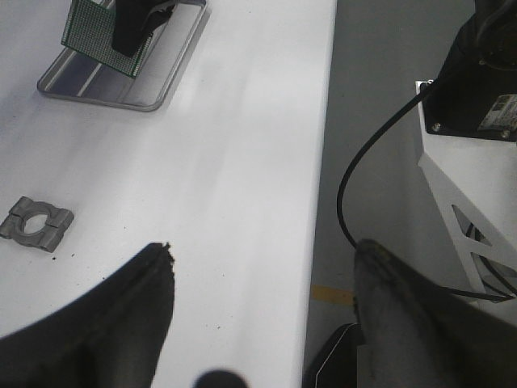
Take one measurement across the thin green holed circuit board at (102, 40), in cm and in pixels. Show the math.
Physical size ≈ 5.0 cm
Endpoints: (94, 59), (115, 16)
Apparent size = √((115 − 94)² + (59 − 16)²) = 48 px
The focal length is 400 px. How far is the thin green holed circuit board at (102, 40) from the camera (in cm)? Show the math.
Distance = focal length × physical size ÷ apparent size = 400 × 5.0 ÷ 48 = 41.7 cm
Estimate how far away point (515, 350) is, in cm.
6.4
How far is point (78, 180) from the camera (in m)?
0.387
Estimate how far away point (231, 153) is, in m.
0.410
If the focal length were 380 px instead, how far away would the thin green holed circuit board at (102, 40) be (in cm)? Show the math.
Distance = focal length × physical size ÷ apparent size = 380 × 5.0 ÷ 48 = 39.6 cm
